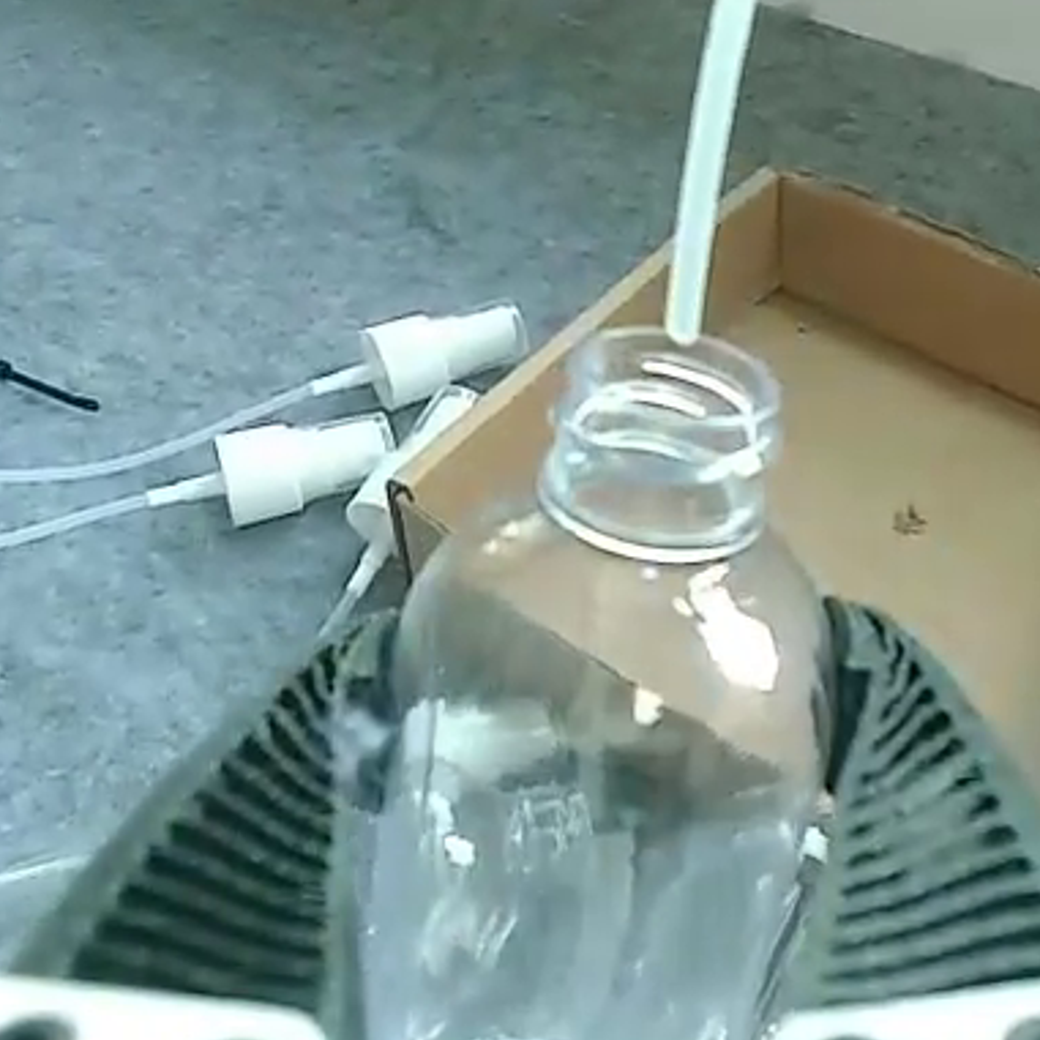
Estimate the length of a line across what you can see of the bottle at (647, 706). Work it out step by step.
Actual size ≈ 4.0 cm
Edges: (391, 678), (828, 726)
Apparent size = √((828 − 391)² + (726 − 678)²) = 440 px
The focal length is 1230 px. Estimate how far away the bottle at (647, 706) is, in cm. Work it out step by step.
Depth = focal length × actual size / apparent size = 1230 × 4.0 / 440 = 11.2 cm
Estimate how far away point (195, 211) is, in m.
0.392
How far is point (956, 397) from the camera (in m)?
0.339
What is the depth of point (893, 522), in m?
0.307
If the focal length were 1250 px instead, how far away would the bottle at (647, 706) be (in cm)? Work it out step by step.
Depth = focal length × actual size / apparent size = 1250 × 4.0 / 440 = 11.4 cm
